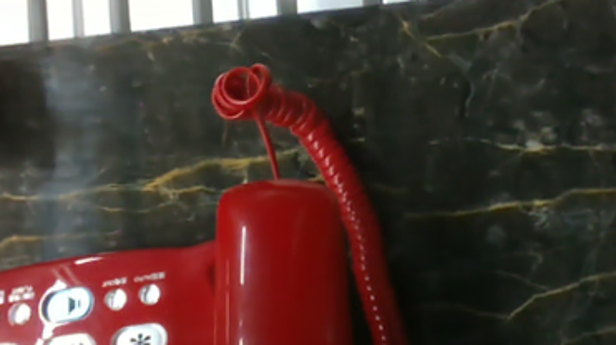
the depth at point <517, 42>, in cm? 33.5
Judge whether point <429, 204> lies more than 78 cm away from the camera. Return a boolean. False
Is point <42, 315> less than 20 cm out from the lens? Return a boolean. False
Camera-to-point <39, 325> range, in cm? 31.2
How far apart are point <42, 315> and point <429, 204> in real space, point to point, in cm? 17.2
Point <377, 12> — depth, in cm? 34.0
